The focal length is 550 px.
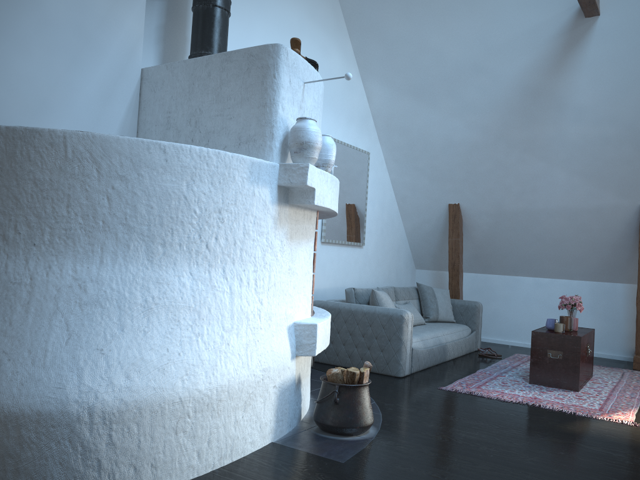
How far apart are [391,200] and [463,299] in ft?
5.93

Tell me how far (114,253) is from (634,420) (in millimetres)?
3781

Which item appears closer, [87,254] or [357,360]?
[87,254]

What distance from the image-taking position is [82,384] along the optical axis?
2275mm

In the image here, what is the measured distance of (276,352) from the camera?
3.18 meters

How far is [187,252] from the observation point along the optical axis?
2.80 m

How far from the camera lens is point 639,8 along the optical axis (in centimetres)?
505

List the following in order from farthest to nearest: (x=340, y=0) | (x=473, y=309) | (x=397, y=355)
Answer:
(x=473, y=309)
(x=340, y=0)
(x=397, y=355)

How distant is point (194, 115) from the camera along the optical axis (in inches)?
141

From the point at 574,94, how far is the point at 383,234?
9.40ft

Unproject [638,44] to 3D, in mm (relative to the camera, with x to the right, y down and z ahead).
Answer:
(3007, -1844, 5234)

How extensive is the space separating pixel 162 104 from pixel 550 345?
12.9 feet

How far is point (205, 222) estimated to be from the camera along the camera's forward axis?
2868 millimetres

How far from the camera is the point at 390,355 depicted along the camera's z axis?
5.09 m

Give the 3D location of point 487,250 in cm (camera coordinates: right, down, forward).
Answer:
(229, 15, 759)

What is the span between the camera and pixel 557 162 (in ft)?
20.8

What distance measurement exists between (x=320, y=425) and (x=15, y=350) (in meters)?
1.79

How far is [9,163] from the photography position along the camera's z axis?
8.50 ft

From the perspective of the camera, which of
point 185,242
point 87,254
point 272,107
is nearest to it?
point 87,254

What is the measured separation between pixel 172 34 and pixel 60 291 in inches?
102

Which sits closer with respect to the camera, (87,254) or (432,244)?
(87,254)

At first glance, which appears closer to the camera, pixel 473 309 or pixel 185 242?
pixel 185 242

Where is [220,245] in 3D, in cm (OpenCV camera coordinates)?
(-53, 3, 292)
